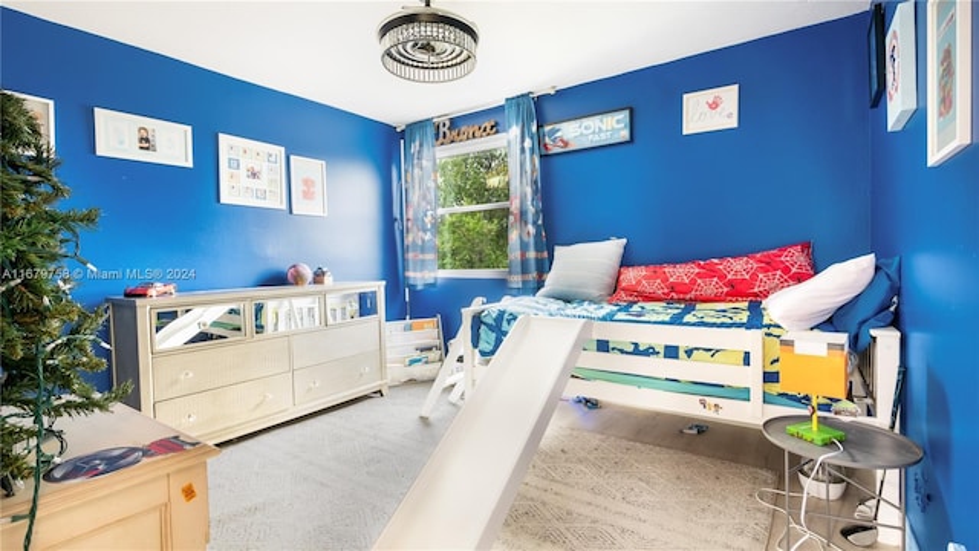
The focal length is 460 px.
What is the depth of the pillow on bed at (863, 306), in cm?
175.8
